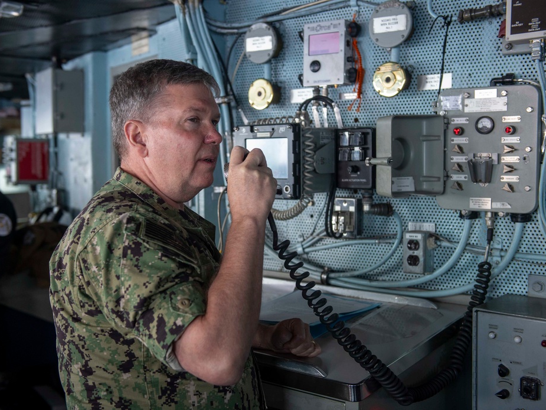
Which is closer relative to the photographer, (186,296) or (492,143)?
(186,296)

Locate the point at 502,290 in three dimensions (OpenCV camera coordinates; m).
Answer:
(0.88, 0.33, 1.99)

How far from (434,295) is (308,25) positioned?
4.21ft

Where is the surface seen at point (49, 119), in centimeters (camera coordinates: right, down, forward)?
(-172, -66, 394)

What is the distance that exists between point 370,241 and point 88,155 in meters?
2.49

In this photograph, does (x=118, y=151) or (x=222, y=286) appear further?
(x=118, y=151)

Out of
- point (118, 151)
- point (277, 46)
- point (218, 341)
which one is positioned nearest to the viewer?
point (218, 341)

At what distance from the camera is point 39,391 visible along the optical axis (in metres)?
3.64

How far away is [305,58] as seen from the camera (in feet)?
7.60

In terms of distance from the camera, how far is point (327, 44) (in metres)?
2.25

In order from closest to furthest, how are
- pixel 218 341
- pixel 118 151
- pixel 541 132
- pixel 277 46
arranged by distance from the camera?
pixel 218 341 → pixel 118 151 → pixel 541 132 → pixel 277 46

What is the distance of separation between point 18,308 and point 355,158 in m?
2.90

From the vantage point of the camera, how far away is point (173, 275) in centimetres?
106

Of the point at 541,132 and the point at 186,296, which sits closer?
the point at 186,296

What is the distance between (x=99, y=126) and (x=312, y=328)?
2.74m

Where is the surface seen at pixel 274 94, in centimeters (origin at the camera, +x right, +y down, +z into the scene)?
(1, -53, 247)

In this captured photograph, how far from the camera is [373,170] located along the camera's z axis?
2131mm

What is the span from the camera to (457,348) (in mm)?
1819

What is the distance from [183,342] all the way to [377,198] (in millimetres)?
1426

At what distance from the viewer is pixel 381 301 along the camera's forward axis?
215 centimetres

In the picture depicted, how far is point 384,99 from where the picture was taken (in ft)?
7.28

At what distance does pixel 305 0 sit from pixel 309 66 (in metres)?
0.33

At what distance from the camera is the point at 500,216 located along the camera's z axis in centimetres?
196
